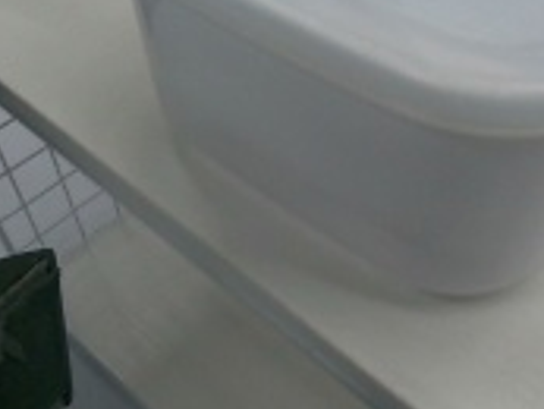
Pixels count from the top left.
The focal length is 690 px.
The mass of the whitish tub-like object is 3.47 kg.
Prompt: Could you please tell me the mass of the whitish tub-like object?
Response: The mass of the whitish tub-like object is 3.47 kg.

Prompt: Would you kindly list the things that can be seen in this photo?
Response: A whitish tub-like object with rounded corners, a pale flat surface with a grey edge, a wire grid and part of a dark object at the lower left.

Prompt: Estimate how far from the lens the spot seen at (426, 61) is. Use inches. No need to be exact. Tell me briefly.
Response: Depth: 4 inches.

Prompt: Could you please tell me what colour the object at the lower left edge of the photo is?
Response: Dark green, nearly black

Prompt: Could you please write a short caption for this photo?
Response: A rounded, pale tub rests on a light surface, with a wire grid visible beyond its edge.

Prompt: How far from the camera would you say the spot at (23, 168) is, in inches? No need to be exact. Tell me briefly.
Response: Maybe 19 inches.

